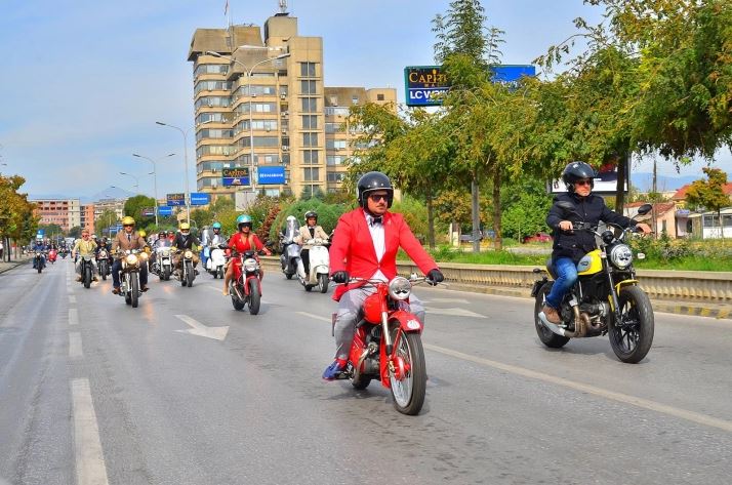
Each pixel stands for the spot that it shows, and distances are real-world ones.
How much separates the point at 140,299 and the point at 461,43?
1478cm

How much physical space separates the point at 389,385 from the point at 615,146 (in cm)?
1488

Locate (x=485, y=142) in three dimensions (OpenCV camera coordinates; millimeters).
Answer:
(3190, -2684, 24375)

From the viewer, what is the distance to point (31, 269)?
63.7 metres

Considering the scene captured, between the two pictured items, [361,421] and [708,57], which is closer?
[361,421]

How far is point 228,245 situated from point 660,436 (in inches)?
459

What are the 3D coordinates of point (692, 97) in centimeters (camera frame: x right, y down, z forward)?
(564, -250, 1575)

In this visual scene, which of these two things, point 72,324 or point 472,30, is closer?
point 72,324

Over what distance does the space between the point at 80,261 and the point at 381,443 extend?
2446 cm

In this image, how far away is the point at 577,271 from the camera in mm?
9047

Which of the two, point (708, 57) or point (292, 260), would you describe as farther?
point (292, 260)

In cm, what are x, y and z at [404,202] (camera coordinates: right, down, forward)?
(324, -337, 7681)

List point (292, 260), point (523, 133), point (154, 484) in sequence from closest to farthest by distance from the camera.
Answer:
point (154, 484) → point (523, 133) → point (292, 260)

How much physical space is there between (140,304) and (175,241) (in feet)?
26.5

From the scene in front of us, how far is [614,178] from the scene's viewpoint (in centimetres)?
2970

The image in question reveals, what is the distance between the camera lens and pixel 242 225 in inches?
645

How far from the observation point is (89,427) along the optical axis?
6477mm

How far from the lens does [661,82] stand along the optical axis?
51.7ft

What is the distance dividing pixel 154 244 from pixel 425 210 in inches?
1862

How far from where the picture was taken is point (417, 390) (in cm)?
630

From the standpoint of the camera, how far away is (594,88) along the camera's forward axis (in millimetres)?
21297

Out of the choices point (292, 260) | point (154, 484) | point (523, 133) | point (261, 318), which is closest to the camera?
point (154, 484)

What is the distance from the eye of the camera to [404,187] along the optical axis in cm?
3159
